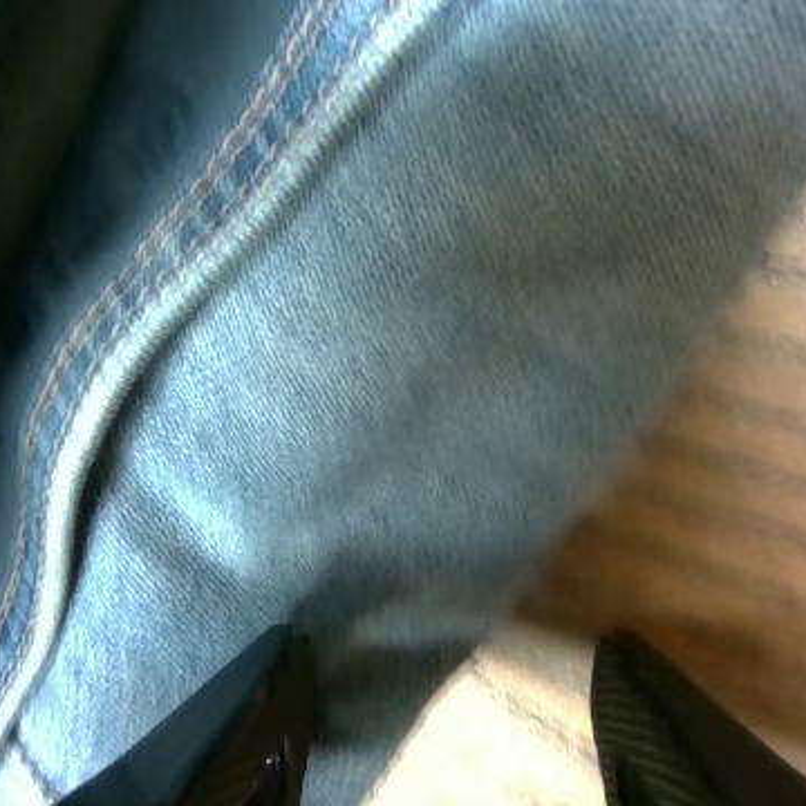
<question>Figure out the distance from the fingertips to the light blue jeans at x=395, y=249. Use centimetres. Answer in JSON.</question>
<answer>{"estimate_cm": 5.5}</answer>
